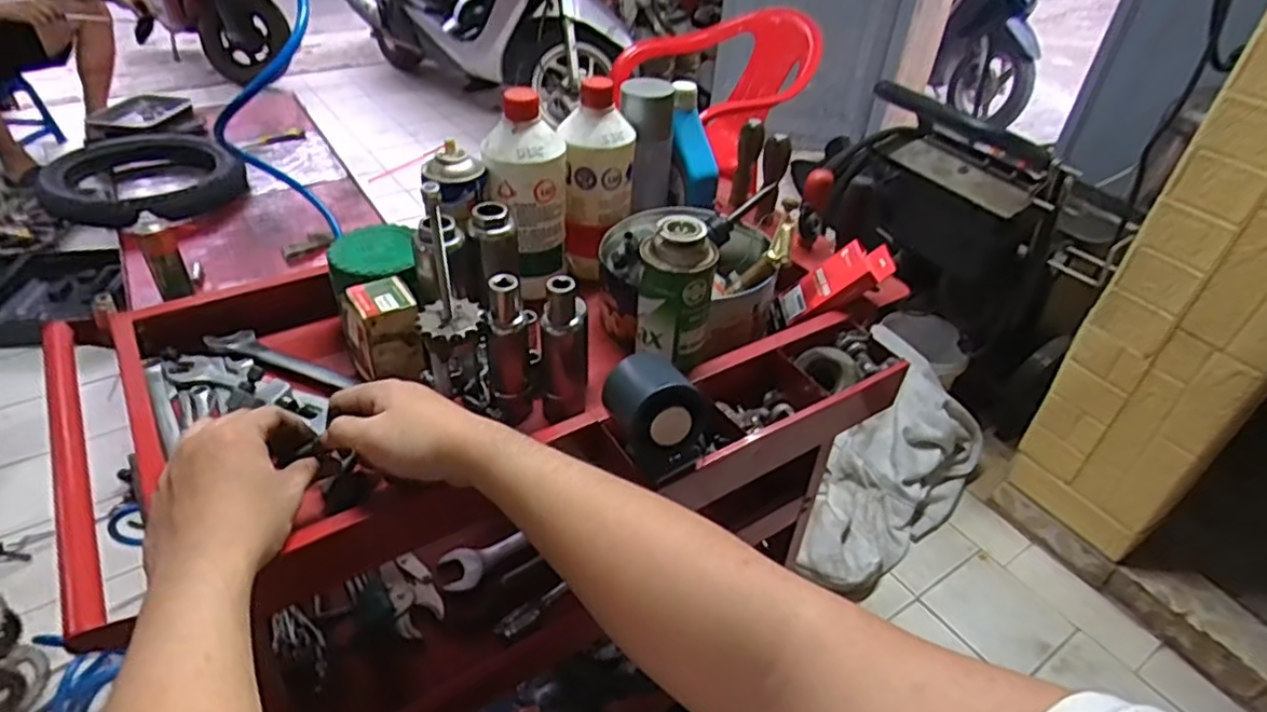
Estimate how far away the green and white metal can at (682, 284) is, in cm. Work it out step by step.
Endpoints: (698, 217), (675, 366)
Actual span ≈ 13.5 cm
Span in pixels = √((698 - 675)² + (366 - 217)²) = 151 px
Focal length ≈ 700 px
Distance from the camera = focal length × actual span / span in pixels = 700 × 13.5 / 151 = 62.6 cm
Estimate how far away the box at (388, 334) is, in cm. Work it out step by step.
Endpoints: (383, 278), (383, 379)
Actual span ≈ 9.4 cm
Span in pixels = 379 - 278 = 101 px
Distance from the camera = focal length × actual span / span in pixels = 700 × 9.4 / 101 = 65.1 cm
